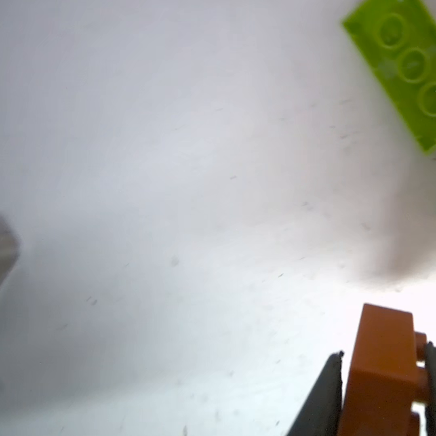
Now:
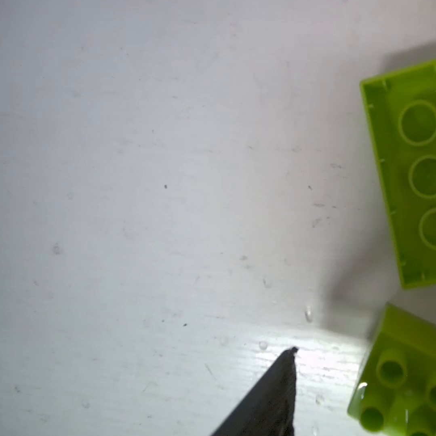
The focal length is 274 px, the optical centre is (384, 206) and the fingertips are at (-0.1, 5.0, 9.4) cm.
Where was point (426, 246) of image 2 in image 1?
[430, 117]
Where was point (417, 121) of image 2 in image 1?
[390, 31]
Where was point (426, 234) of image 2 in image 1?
[427, 108]
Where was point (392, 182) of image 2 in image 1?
[388, 82]
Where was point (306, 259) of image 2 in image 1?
[350, 181]
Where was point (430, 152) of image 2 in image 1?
[407, 47]
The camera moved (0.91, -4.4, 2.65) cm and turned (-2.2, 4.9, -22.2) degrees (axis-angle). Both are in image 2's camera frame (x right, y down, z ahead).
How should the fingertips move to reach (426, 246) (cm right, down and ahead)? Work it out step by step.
Match in image 1: (430, 117)
Lens distortion: small
Corrected for the turn = (430, 117) rotated by (2.2, -4.9, 22.2) degrees = (439, 127)
Shift in y = 127 − 246 = -119 px
Pixels from centre = 127 − 206 = -79 px
Depth = (focal length × move down − pixels from centre × move ahead) ÷ shift = (274 × (-4.4) − (-79) × 2.65) ÷ (-119) = (-1205.6 − (-209.35)) ÷ (-119) = -996.25 ÷ (-119) = 8.4 cm
Right of the camera = (x − centre x) × depth ÷ focal length = (426 − 384) × 8.4 ÷ 274 = 1.3 cm
Down from the camera = (y − centre y) × depth ÷ focal length = (246 − 206) × 8.4 ÷ 274 = 1.2 cm
From the fingertips = (right, down, depth) − fingertips = (1.3, 1.2, 8.4) − (-0.1, 5.0, 9.4) = (1.4, -3.8, -1.0) cm
Would the fingertips close on that exact spot? no
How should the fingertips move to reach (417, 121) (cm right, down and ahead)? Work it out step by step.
Match in image 1: (390, 31)
Lens distortion: small, but non-square pixels can throw off triangulation
Depth by eye ≈ 8.7 cm
Right of the camera = (x − centre x) × depth ÷ focal length = (417 − 384) × 8.7 ÷ 274 = 1.0 cm
Down from the camera = (y − centre y) × depth ÷ focal length = (121 − 206) × 8.7 ÷ 274 = -2.7 cm
From the fingertips = (right, down, depth) − fingertips = (1.0, -2.7, 8.7) − (-0.1, 5.0, 9.4) = (1.1, -7.7, -0.7) cm
Would the fingertips close on that exact spot? no
